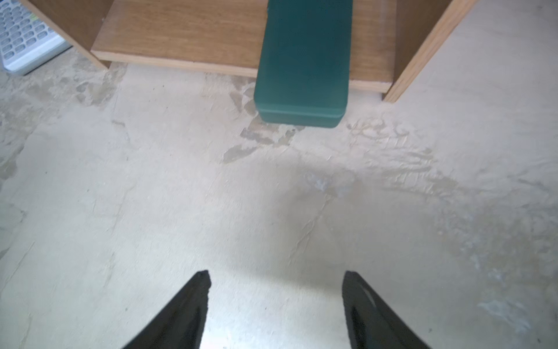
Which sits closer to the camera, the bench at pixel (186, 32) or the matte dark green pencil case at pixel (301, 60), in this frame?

The matte dark green pencil case

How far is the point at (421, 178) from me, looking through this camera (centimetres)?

About 16.6 centimetres

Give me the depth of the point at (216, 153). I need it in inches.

About 7.5 inches

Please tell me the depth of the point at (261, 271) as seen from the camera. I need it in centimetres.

About 15.9 centimetres

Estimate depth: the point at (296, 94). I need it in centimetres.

About 14.9 centimetres

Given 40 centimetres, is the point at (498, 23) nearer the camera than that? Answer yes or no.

Yes

